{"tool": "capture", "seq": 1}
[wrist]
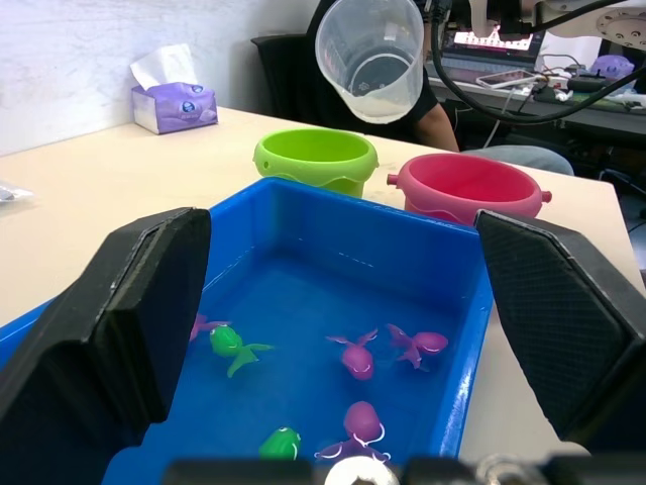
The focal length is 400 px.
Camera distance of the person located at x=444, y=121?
The person located at x=444, y=121 has a depth from the camera of 97.9 cm.
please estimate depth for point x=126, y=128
In camera coordinates, point x=126, y=128 has a depth of 71.8 cm.
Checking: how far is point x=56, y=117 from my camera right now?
As far as I can tell, point x=56, y=117 is 64.0 cm from the camera.
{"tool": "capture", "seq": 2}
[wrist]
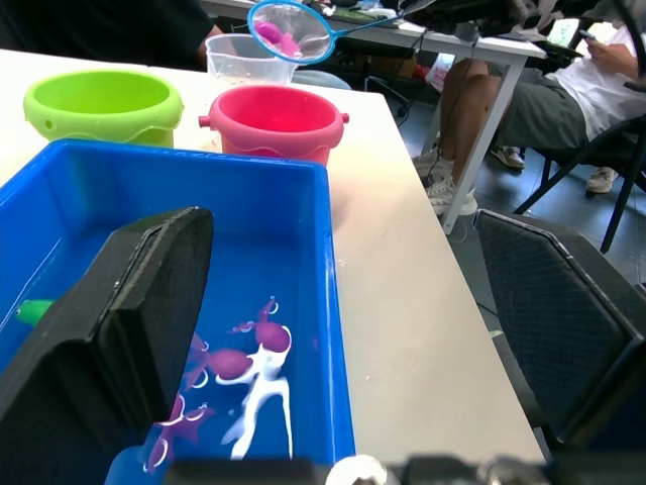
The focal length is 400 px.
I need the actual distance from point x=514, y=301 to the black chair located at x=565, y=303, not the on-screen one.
The 3D distance between point x=514, y=301 and the black chair located at x=565, y=303 comes to 1.5 cm.
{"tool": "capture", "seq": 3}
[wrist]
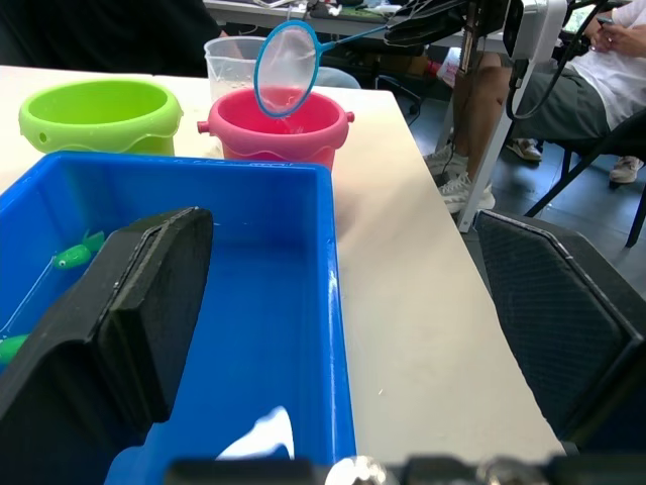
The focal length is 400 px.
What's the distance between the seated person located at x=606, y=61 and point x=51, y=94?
The straight-line distance between the seated person located at x=606, y=61 and point x=51, y=94 is 156.7 cm.
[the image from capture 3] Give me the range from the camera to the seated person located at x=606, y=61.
Seen from the camera, the seated person located at x=606, y=61 lies at a depth of 127.6 cm.
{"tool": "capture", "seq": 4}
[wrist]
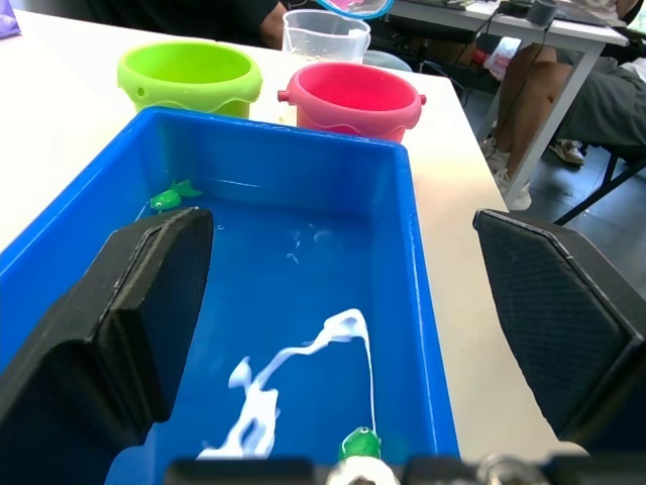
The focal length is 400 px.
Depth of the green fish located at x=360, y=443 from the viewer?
The distance from the camera to the green fish located at x=360, y=443 is 18.6 cm.
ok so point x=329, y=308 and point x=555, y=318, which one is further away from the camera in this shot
When point x=329, y=308 and point x=555, y=318 are compared by camera distance, the farther is point x=329, y=308.
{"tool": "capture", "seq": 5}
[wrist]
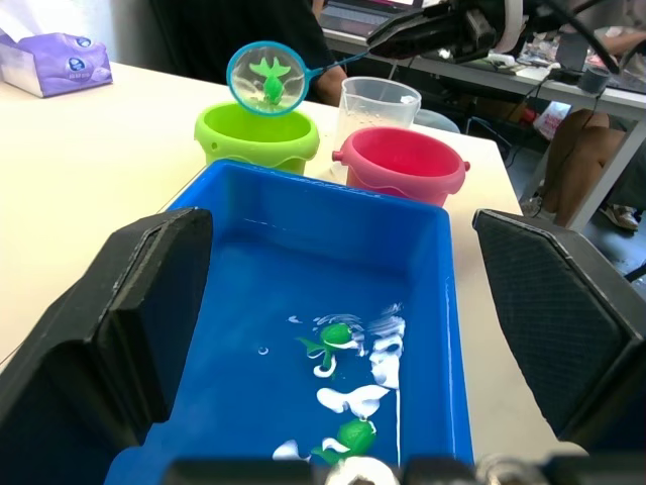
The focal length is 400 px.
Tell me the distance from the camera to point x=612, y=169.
Point x=612, y=169 appears at a camera distance of 112.1 cm.
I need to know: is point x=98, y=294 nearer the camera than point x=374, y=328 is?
yes
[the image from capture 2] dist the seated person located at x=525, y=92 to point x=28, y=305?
Going straight from the seated person located at x=525, y=92 to point x=28, y=305 covers 144.3 cm.
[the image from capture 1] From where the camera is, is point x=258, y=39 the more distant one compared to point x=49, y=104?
yes
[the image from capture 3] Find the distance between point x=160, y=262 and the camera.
Point x=160, y=262 lies at roughly 6.4 cm from the camera.
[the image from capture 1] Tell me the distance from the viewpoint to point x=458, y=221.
Measured from the camera, point x=458, y=221 is 29.7 cm away.
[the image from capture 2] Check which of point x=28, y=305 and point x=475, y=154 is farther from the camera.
Seen from the camera, of point x=28, y=305 and point x=475, y=154 the further one is point x=475, y=154.
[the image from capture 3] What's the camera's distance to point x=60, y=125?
Along the camera's viewing axis, point x=60, y=125 is 27.3 cm out.
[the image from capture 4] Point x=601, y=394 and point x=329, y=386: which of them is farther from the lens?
When point x=601, y=394 and point x=329, y=386 are compared by camera distance, the farther is point x=329, y=386.
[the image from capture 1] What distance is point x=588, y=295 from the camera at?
In camera coordinates, point x=588, y=295 has a depth of 6.2 cm.
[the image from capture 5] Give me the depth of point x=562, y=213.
From where the picture was taken, point x=562, y=213 is about 133.8 cm away.
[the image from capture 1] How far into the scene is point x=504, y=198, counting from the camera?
From the lens, point x=504, y=198 is about 36.3 cm away.
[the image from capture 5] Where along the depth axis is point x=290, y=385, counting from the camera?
The camera sees point x=290, y=385 at a depth of 24.8 cm.
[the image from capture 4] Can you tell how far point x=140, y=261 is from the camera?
Looking through the camera, point x=140, y=261 is about 6.5 cm away.
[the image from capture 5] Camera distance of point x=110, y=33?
The camera sees point x=110, y=33 at a depth of 79.8 cm.
